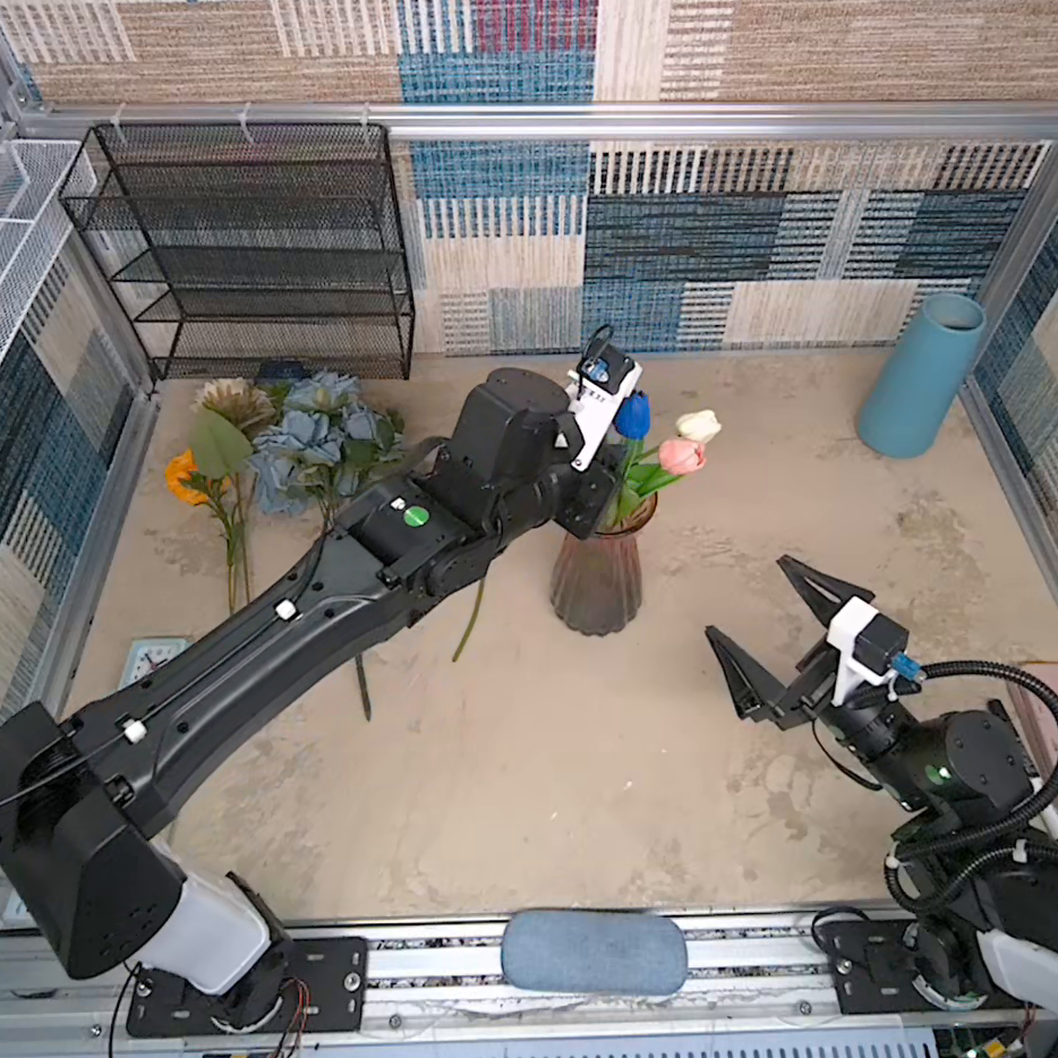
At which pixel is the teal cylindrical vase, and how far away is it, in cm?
(915, 401), 105.8 cm
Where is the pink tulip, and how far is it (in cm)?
(676, 457), 74.9 cm
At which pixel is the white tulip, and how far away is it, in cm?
(699, 425), 83.9 cm
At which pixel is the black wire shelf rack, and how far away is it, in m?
(219, 242), 1.123 m
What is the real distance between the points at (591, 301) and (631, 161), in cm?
22.3
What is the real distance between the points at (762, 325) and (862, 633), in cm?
72.2
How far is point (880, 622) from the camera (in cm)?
62.4
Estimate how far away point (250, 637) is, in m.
0.47
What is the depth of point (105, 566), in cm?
103.6
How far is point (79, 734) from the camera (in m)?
0.43
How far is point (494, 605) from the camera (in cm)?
98.6
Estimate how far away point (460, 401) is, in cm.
118.4
